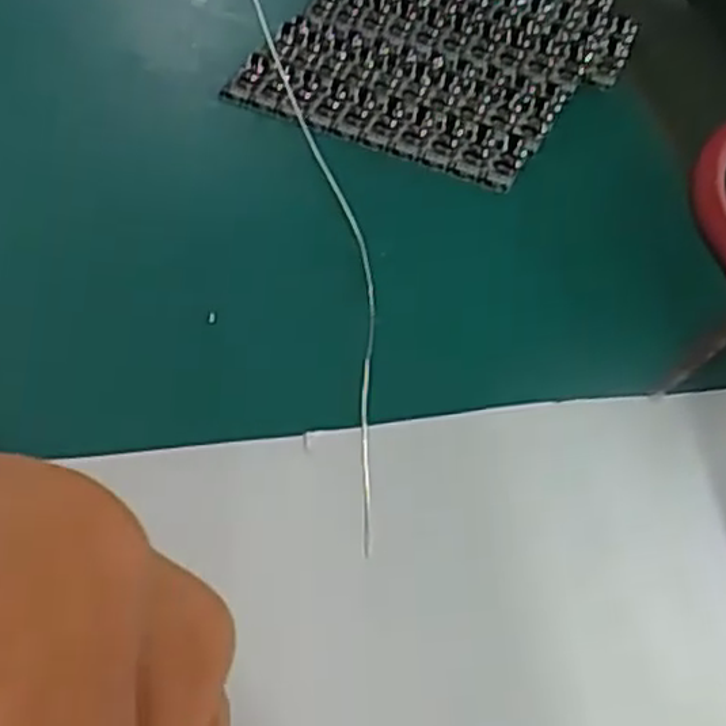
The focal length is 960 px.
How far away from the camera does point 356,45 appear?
0.345 m

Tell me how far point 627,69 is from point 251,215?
14.9 cm

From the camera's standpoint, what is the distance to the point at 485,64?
34.1cm

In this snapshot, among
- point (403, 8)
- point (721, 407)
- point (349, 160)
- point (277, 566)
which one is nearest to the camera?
point (277, 566)

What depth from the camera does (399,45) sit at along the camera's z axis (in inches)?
13.70

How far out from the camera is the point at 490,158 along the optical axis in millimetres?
314

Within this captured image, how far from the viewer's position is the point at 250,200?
0.368 meters

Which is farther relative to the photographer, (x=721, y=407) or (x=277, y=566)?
(x=721, y=407)

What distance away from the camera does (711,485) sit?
249 mm

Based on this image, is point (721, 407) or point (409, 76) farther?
point (409, 76)

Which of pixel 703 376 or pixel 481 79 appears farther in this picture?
pixel 481 79

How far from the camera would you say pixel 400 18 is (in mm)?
356

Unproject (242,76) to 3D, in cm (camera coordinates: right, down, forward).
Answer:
(-4.4, -10.4, 33.9)

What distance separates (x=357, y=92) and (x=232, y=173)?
0.063 meters

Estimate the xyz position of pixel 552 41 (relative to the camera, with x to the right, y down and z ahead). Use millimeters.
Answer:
(69, -117, 348)

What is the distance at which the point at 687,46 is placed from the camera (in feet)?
1.162

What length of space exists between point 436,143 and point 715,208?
89 mm

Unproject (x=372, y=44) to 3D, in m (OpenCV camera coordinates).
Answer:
(0.003, -0.117, 0.345)

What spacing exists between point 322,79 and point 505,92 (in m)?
0.064

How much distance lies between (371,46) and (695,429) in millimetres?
179

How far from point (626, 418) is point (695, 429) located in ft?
0.060

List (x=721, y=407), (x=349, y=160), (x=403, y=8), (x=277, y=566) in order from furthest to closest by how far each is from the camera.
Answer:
(x=403, y=8) → (x=349, y=160) → (x=721, y=407) → (x=277, y=566)

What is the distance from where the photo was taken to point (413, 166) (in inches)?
12.37
